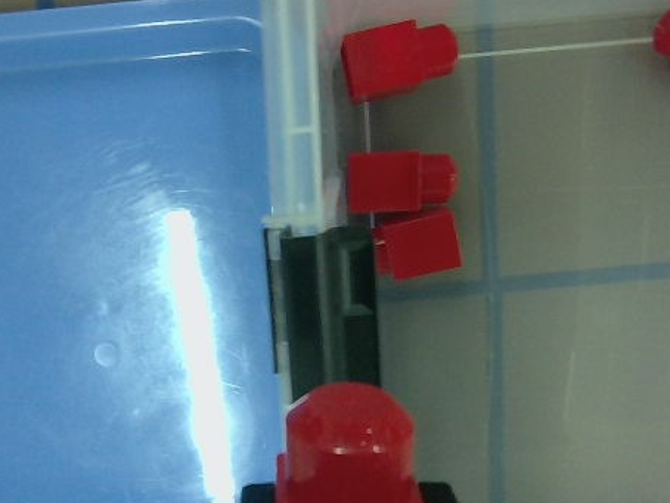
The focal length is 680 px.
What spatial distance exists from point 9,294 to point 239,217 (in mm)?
146

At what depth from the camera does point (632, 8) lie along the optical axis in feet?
1.269

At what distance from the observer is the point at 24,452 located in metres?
0.416

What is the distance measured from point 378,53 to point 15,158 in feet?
0.699

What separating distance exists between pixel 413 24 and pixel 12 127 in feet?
0.752

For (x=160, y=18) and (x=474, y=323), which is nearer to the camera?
(x=160, y=18)

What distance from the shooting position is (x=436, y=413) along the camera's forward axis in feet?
1.399

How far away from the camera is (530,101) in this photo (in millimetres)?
396

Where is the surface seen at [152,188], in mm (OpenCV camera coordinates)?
(-106, -37, 393)

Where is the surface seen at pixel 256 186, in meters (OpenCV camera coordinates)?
(-0.046, -0.037, 0.395)

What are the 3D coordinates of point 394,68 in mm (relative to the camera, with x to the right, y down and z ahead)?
(30, -93, 356)

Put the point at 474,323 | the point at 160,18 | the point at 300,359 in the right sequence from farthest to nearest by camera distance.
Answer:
1. the point at 474,323
2. the point at 160,18
3. the point at 300,359

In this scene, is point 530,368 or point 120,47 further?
point 530,368

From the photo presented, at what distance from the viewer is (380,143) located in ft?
1.297

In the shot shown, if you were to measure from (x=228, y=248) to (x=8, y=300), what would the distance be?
0.448 ft

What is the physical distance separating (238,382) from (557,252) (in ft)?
0.676

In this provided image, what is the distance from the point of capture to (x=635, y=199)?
0.410 metres

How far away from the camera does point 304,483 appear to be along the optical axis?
136 mm

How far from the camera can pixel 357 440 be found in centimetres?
13.4

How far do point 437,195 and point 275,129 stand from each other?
6.37 inches

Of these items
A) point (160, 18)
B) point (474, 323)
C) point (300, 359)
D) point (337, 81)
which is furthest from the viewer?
point (474, 323)

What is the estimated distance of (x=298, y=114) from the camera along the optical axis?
0.730 ft
